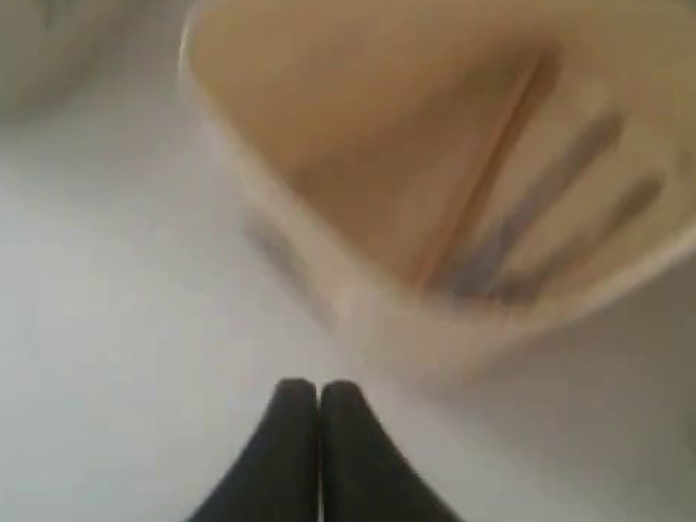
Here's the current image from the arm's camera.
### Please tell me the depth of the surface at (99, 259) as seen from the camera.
~38.6 cm

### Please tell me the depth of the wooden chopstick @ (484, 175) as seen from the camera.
~40.5 cm

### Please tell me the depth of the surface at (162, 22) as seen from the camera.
~47.2 cm

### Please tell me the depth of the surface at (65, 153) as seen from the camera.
~41.8 cm

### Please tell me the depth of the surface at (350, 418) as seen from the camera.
~11.0 cm

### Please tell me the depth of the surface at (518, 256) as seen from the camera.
~38.2 cm

